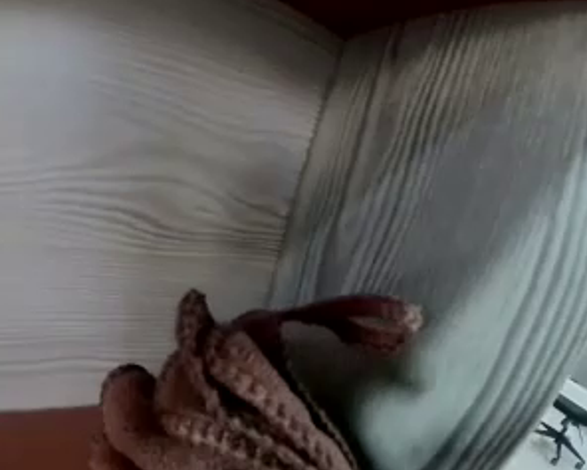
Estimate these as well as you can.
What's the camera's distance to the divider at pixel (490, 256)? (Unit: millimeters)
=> 68 millimeters
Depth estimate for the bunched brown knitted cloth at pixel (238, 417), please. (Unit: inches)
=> 2.1 inches
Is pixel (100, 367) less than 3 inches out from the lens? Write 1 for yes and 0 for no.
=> 0
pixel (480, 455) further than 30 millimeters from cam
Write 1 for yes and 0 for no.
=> 1
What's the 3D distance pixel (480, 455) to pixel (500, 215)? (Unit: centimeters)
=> 6.6 centimeters
